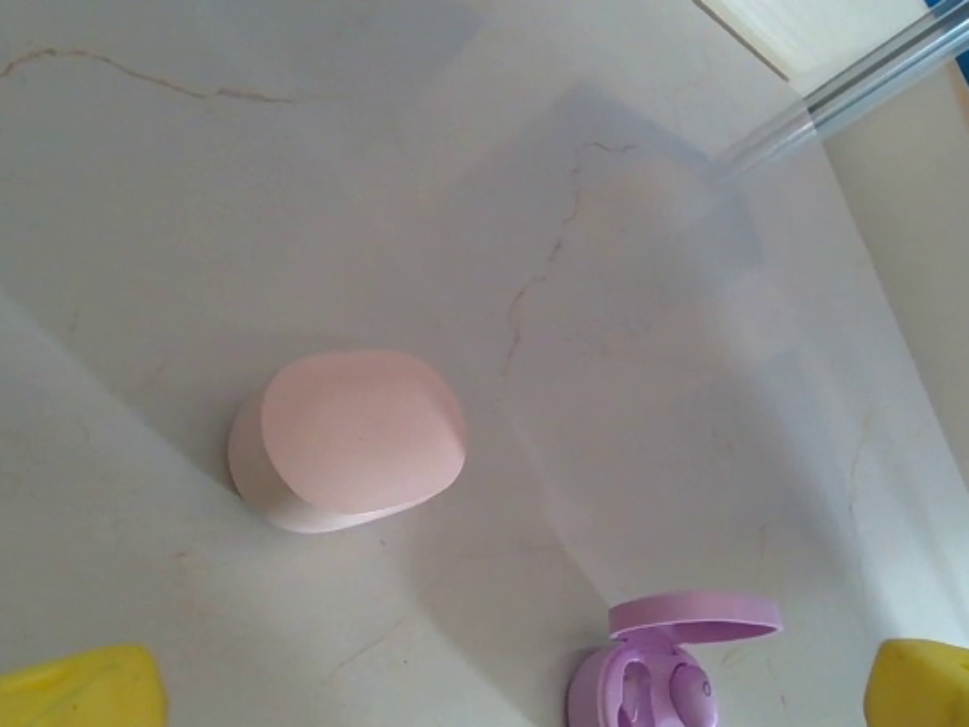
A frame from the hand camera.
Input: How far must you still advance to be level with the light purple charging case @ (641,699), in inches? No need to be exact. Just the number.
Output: 3
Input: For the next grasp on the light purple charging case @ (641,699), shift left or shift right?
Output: right
